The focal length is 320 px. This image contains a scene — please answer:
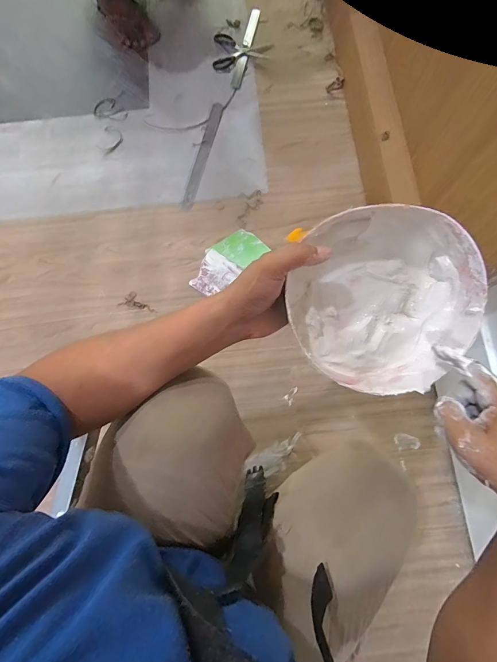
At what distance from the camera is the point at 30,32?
3.122 feet

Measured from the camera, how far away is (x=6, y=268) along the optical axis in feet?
2.63

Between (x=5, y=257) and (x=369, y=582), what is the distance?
3.247ft

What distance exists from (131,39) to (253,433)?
112.9 centimetres

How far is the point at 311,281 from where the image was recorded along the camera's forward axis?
1.202ft

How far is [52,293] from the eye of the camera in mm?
774

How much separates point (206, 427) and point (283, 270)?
18.0cm

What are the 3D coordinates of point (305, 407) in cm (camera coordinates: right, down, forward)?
(12.6, 16.9, 71.5)

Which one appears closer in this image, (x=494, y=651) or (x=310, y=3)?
(x=494, y=651)

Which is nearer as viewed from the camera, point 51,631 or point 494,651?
point 51,631

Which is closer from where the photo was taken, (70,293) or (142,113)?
(70,293)

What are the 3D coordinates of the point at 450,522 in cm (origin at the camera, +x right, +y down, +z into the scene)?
(40.3, 38.1, 64.6)

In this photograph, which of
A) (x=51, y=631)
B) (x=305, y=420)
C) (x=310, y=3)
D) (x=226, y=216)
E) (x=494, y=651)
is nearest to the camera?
(x=51, y=631)

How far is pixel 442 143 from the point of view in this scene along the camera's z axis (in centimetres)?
56.1

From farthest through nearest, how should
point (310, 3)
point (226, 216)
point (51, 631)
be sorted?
1. point (310, 3)
2. point (226, 216)
3. point (51, 631)

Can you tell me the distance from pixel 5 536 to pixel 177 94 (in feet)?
3.37

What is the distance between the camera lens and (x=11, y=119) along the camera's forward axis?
91.0 cm

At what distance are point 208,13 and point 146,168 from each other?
0.55 metres

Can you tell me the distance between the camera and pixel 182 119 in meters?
0.87

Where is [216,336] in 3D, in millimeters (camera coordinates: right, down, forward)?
(-34, 6, 337)

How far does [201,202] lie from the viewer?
826mm

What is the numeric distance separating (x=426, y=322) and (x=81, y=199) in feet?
2.83

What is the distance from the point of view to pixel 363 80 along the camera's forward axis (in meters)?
0.76
